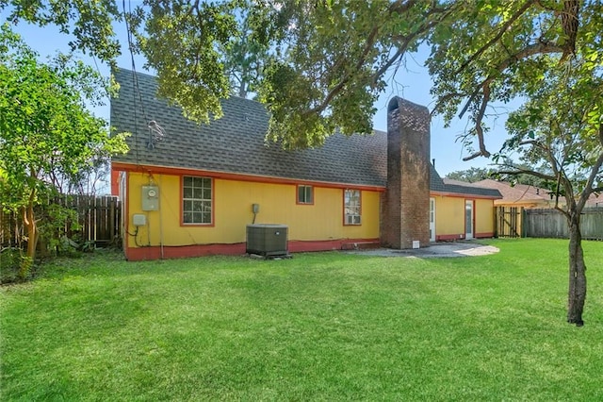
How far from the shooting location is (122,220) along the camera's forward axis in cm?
1005

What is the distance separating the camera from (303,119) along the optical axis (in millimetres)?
6793

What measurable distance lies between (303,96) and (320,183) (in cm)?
596

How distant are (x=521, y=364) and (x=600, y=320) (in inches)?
86.4

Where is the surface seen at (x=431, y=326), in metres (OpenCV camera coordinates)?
(1.57, 1.51, 4.12)

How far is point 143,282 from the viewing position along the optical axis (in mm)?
6066

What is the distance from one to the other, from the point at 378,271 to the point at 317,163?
19.8ft

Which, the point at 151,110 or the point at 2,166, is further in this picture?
the point at 151,110

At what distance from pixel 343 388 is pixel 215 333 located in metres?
1.68

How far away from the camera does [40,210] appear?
7.93 metres

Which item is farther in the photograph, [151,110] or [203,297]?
[151,110]

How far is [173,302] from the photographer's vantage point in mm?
4887

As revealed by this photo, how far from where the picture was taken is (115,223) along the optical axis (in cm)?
1121

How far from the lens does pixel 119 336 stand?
3650 mm

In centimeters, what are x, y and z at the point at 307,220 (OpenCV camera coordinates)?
(22, 69, 1212)

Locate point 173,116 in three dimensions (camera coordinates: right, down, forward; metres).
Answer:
(-3.97, -2.62, 10.55)

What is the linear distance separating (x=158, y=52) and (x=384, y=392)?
633 centimetres

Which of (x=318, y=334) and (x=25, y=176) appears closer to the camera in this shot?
(x=318, y=334)

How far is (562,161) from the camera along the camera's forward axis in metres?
4.05

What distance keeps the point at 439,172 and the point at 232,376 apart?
1845 cm

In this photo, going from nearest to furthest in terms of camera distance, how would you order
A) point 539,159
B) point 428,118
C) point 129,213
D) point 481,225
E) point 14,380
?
point 14,380 < point 539,159 < point 428,118 < point 129,213 < point 481,225

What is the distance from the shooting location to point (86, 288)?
5578mm

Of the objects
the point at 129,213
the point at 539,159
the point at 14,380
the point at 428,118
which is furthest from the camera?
the point at 129,213
